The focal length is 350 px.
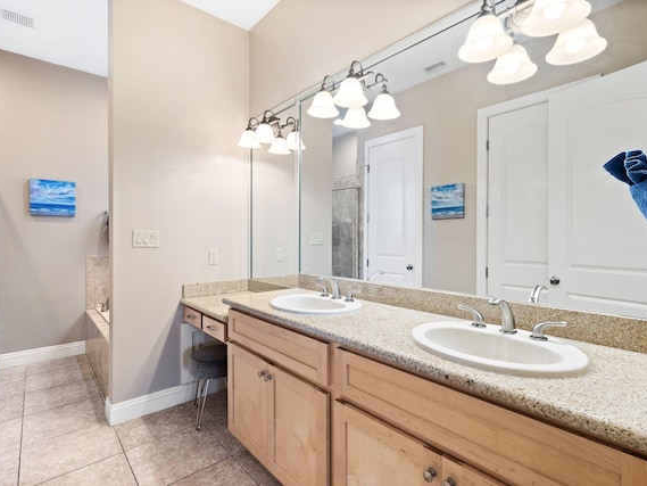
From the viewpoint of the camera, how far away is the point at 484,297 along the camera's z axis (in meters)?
1.40

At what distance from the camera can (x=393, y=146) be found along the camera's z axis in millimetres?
1776

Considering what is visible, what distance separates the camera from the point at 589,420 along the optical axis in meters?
0.64

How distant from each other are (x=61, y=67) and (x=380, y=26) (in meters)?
3.24

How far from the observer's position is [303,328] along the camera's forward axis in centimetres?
134

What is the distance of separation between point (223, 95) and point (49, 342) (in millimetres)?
2847

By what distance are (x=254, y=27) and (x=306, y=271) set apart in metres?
1.95

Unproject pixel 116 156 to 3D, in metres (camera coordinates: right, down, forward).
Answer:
(-1.29, -0.54, 2.19)

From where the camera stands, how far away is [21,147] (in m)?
3.16

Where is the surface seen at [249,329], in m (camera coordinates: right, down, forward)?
(-0.36, 0.42, 1.68)

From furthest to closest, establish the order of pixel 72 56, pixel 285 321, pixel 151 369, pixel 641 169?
1. pixel 72 56
2. pixel 151 369
3. pixel 285 321
4. pixel 641 169

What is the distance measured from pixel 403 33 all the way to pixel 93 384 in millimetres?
3285

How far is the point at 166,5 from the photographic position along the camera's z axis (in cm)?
237

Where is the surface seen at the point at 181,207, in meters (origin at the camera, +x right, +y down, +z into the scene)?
(-0.99, -0.25, 2.44)

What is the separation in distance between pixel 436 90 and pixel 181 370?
2395 mm

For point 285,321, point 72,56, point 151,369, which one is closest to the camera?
point 285,321

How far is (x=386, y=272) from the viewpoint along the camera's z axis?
5.98ft

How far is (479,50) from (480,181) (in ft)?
1.65

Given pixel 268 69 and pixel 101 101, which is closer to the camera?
pixel 268 69

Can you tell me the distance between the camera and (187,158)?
2473 mm

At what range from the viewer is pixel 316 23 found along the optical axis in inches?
84.6

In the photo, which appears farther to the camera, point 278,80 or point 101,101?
point 101,101

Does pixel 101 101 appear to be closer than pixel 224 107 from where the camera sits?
No
